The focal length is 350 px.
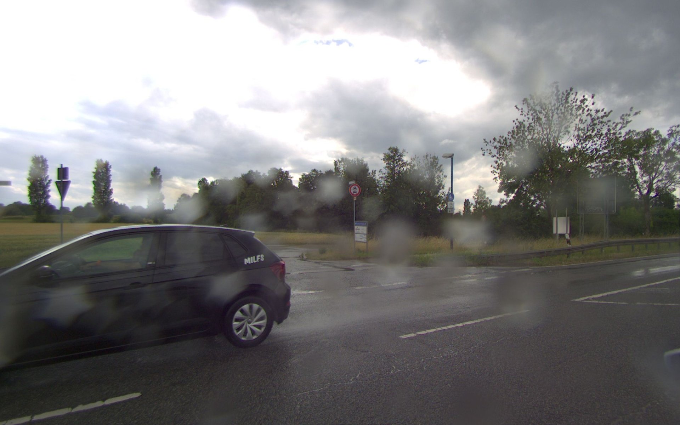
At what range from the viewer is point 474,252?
538 inches

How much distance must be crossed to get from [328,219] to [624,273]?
44.4 metres

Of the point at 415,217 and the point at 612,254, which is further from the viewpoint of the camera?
the point at 415,217

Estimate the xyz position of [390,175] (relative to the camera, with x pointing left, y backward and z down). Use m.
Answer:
(-5.58, -40.77, -4.43)

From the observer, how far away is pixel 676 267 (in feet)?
37.7

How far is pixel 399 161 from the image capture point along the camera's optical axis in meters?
40.5

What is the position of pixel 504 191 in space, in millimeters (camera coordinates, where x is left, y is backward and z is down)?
(-22522, -48542, -3207)

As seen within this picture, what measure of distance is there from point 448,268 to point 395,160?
30.7 metres

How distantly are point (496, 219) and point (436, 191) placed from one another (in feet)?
29.7

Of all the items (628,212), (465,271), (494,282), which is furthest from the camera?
(628,212)

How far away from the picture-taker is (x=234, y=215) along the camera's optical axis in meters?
78.5

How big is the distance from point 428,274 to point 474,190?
1533 inches

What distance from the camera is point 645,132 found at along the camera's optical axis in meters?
35.1

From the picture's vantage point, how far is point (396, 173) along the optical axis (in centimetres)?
4883

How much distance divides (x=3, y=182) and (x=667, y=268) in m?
21.4

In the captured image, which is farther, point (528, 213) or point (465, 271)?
point (528, 213)

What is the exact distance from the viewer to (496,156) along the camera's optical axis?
3072 centimetres

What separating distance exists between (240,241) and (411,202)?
38.9 metres

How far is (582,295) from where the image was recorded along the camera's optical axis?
704cm

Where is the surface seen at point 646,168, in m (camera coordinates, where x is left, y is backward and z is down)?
(-28.13, -32.33, -4.14)

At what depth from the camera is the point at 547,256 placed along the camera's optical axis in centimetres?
1459

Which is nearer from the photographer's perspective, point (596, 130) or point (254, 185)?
point (596, 130)

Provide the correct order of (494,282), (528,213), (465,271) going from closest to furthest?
(494,282), (465,271), (528,213)
